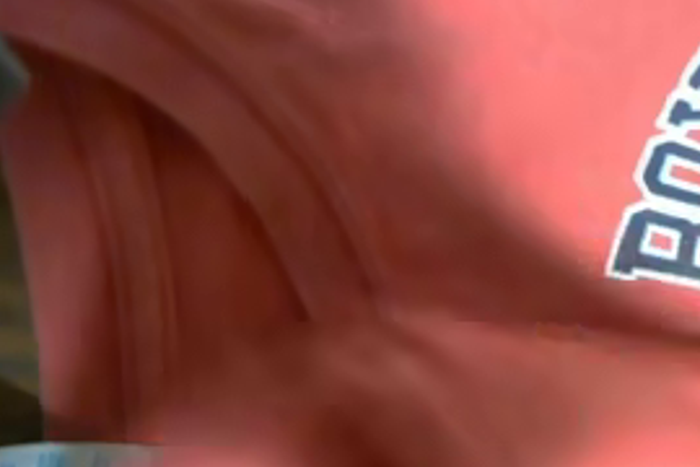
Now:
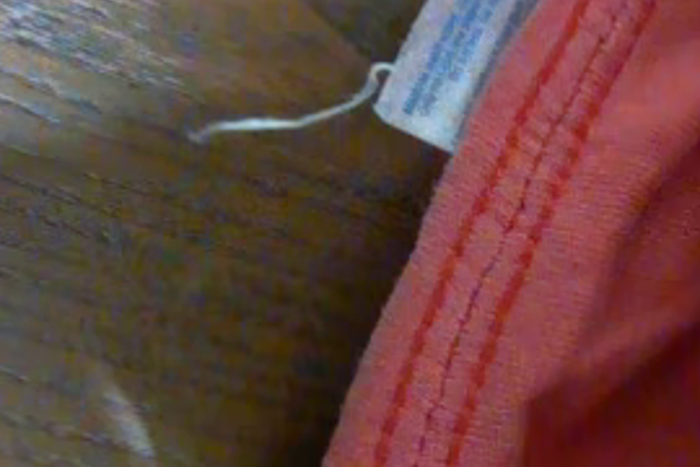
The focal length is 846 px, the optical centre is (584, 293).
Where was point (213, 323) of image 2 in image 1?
out of view
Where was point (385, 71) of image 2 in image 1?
out of view
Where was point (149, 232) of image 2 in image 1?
out of view
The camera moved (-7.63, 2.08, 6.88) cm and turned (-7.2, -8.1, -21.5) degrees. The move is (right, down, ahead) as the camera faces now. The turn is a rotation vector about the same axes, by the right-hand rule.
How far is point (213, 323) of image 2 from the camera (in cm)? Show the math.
In image 1: out of view, so can't triangulate
Depth by eye ≈ 9.7 cm
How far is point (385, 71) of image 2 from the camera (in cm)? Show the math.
In image 1: out of view, so can't triangulate
Depth by eye ≈ 9.7 cm
